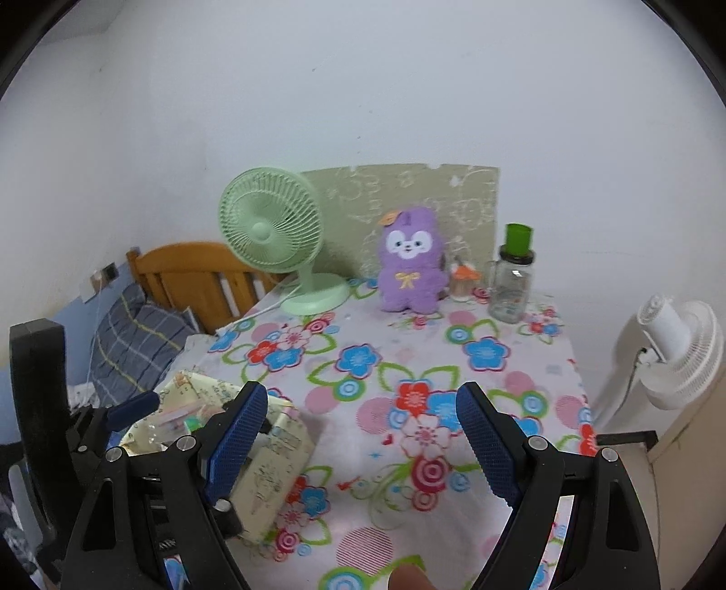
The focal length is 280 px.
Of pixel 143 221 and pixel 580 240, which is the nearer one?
pixel 580 240

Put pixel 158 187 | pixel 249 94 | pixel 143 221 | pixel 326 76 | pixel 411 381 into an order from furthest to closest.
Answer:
pixel 143 221
pixel 158 187
pixel 249 94
pixel 326 76
pixel 411 381

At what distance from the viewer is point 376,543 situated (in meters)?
0.218

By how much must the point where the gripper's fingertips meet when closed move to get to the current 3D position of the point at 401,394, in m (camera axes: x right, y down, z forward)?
(0.058, 0.086, 0.264)

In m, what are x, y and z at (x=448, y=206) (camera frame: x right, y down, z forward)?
(0.189, -0.225, 0.555)

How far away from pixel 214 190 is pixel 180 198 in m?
0.191

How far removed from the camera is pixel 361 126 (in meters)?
0.511

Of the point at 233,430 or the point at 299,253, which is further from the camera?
the point at 299,253

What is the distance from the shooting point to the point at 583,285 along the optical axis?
0.520m

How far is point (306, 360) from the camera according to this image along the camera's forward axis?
479mm

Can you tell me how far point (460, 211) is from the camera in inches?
21.68

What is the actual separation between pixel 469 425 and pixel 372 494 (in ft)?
0.779

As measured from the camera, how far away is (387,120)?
48.7 cm

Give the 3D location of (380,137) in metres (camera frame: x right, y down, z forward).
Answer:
(0.042, -0.370, 0.514)

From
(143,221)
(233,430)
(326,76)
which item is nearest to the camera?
(233,430)

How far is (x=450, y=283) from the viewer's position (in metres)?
0.570

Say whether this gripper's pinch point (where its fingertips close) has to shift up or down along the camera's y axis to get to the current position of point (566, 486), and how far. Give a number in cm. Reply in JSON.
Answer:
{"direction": "down", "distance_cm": 1.7}

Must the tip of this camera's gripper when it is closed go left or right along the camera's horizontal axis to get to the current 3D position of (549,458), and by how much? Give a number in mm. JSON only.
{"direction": "right", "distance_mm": 55}

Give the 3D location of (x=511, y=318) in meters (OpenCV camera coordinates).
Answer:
(0.290, 0.015, 0.484)

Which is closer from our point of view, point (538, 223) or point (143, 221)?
point (538, 223)

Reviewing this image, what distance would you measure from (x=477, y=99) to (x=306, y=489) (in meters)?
0.709

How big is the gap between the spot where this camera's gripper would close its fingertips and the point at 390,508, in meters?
0.221

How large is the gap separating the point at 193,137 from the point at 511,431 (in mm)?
970

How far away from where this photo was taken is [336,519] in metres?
0.246

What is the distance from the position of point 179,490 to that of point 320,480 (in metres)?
0.288

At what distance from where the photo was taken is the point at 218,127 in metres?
0.589

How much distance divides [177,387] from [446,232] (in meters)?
0.593
